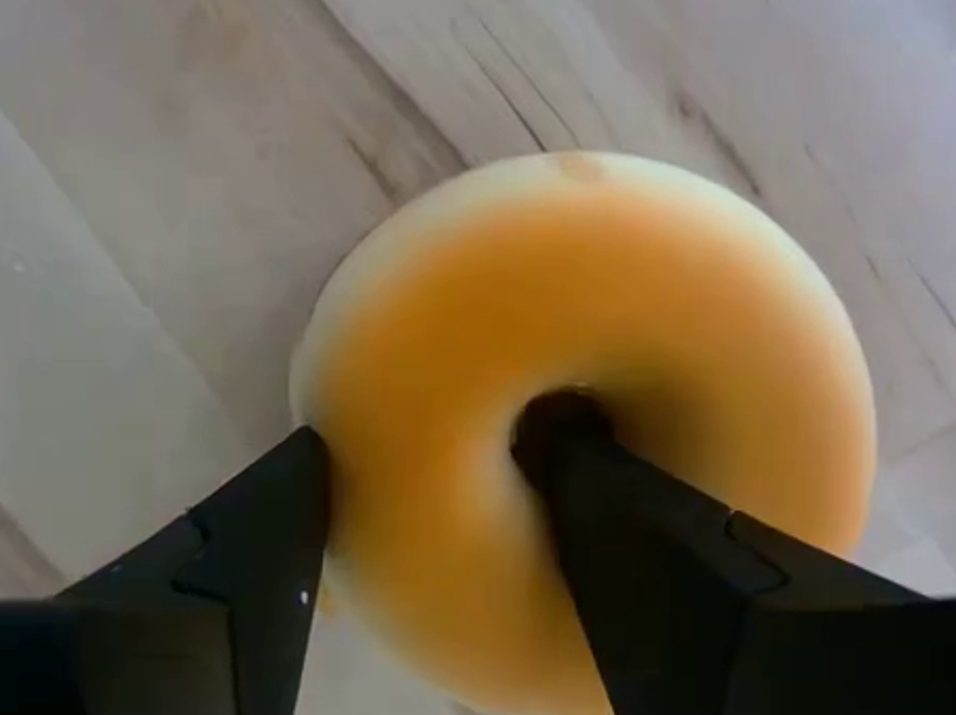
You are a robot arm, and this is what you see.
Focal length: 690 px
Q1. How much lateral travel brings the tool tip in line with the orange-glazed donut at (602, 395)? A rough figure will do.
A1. 2 centimetres right

